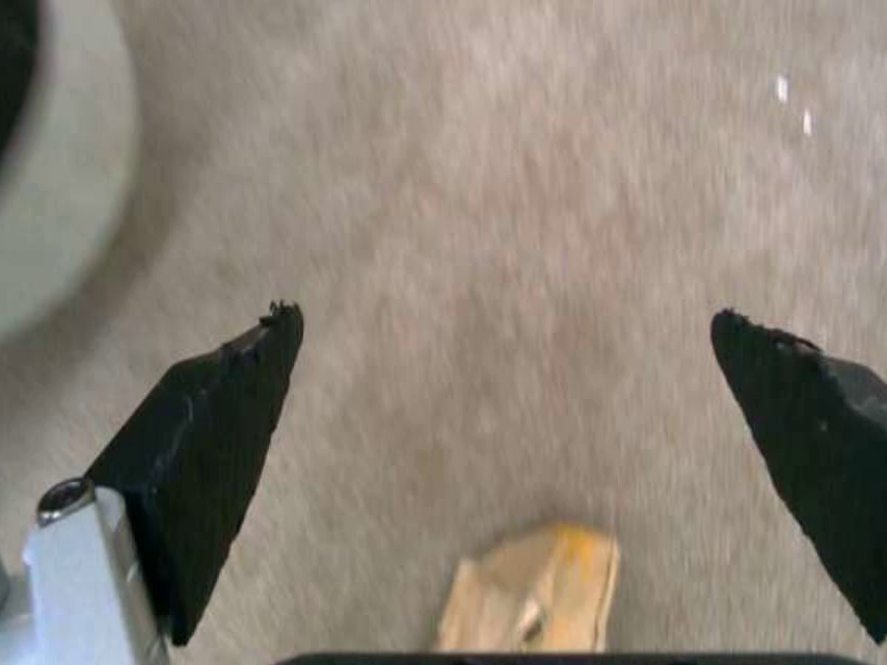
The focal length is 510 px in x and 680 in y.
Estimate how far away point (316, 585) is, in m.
0.300
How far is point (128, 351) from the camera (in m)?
0.352
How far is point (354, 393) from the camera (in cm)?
33.6
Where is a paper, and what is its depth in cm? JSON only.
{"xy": [537, 595], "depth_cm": 24.7}
